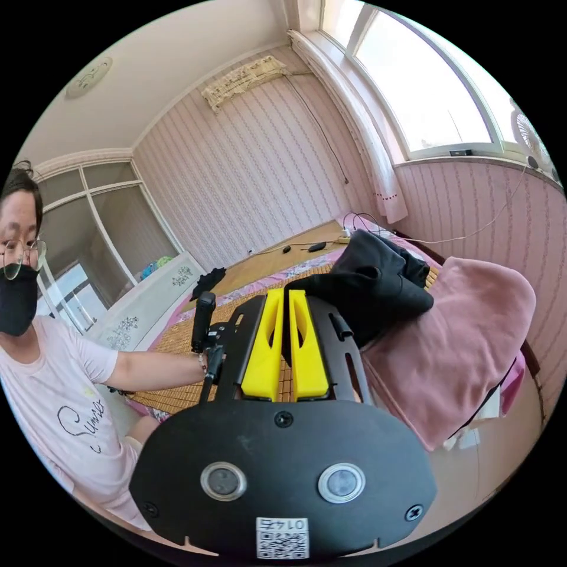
<question>Compare the depth of the spot at x=282, y=221 and the spot at x=380, y=188; which is closer to the camera? Answer in JSON.</question>
<answer>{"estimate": "spot at x=380, y=188"}</answer>
<question>Let me check the distance from the spot at x=282, y=221 to the spot at x=158, y=245. Measure in meters. Answer in JSON.</question>
<answer>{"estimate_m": 1.9}</answer>
<question>the spot at x=243, y=297 vs the spot at x=192, y=264, which is further away
Answer in JSON.</question>
<answer>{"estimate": "spot at x=192, y=264"}</answer>
<question>Is the spot at x=158, y=245 or is the spot at x=198, y=164 the farther one from the camera? Answer in JSON.</question>
<answer>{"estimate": "spot at x=158, y=245"}</answer>
<question>Please determine how far apart the spot at x=330, y=431 and the spot at x=243, y=297 are. Measure in meters. Answer in JSON.</question>
<answer>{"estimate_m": 1.1}</answer>
<question>Say whether the spot at x=330, y=431 is located less than 0.1 m from the camera that shot this. Answer in JSON.</question>
<answer>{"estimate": true}</answer>
